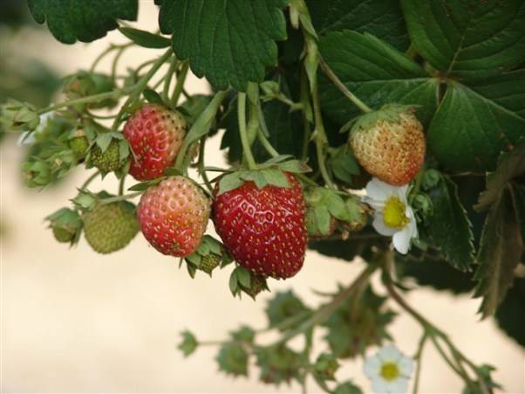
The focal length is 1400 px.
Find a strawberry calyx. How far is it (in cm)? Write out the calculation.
Location: (263, 174)
Opposite edges: (219, 184), (306, 165)
Span in pixels = √((306 - 219)² + (184 - 165)²) = 89 px
Actual span ≈ 3.0 cm
Distance = focal length · actual span / span in pixels = 1400 · 3.0 / 89 = 47.2 cm
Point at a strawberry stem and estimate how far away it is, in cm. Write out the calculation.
Location: (321, 138)
Opposite edges: (314, 86), (329, 187)
Span in pixels = √((329 - 314)² + (187 - 86)²) = 102 px
Actual span ≈ 3.6 cm
Distance = focal length · actual span / span in pixels = 1400 · 3.6 / 102 = 49.4 cm
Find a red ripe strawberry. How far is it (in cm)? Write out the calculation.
Location: (263, 227)
Opposite edges: (217, 183), (300, 268)
Span in pixels = √((300 - 217)² + (268 - 183)²) = 119 px
Actual span ≈ 4.0 cm
Distance = focal length · actual span / span in pixels = 1400 · 4.0 / 119 = 47.1 cm
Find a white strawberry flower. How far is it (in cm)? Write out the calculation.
Location: (392, 213)
Opposite edges: (375, 178), (409, 249)
Span in pixels = √((409 - 375)² + (249 - 178)²) = 79 px
Actual span ≈ 2.7 cm
Distance = focal length · actual span / span in pixels = 1400 · 2.7 / 79 = 47.8 cm
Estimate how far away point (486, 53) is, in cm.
47.2
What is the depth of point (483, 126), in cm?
48.5
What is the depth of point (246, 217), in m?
0.464
